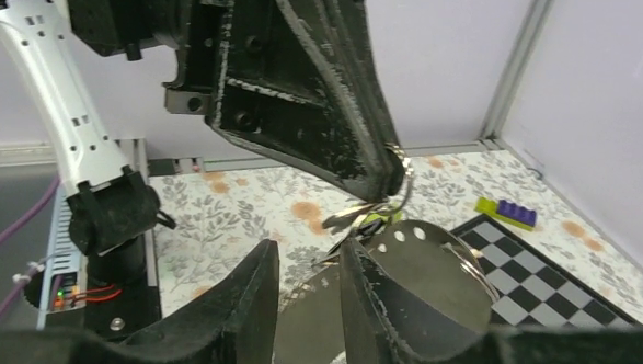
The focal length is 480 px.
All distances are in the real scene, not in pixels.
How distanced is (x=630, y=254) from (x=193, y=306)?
85.3 cm

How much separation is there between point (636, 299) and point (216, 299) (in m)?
0.766

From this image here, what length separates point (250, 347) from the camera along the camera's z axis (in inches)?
3.34

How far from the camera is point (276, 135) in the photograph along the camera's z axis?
0.608ft

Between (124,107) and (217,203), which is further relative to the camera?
(124,107)

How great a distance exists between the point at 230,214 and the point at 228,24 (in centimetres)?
53.5

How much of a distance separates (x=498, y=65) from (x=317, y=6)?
0.889m

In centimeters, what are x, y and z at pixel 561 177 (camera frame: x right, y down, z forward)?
(45.0, -0.9, 89.6)

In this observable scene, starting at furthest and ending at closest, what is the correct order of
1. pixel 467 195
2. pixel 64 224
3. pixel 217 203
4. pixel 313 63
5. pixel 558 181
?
1. pixel 558 181
2. pixel 467 195
3. pixel 217 203
4. pixel 64 224
5. pixel 313 63

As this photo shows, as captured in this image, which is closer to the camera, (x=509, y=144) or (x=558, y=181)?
(x=558, y=181)

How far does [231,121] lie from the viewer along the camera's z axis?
0.192 metres

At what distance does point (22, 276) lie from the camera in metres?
0.546

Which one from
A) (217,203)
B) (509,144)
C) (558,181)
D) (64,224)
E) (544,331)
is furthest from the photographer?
(509,144)

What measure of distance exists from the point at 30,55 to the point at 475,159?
29.68 inches

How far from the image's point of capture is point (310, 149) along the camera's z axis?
0.170 meters

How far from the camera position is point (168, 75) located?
75.8cm

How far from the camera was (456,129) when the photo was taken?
1.031 m

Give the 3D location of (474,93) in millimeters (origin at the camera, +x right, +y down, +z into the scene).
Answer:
(316, -182, 988)

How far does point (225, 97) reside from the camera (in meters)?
0.188

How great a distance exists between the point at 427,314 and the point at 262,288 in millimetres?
38

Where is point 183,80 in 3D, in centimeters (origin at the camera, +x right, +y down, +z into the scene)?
(-5.7, -4.2, 19.5)

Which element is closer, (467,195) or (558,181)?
(467,195)

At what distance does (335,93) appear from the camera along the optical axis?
0.156 meters
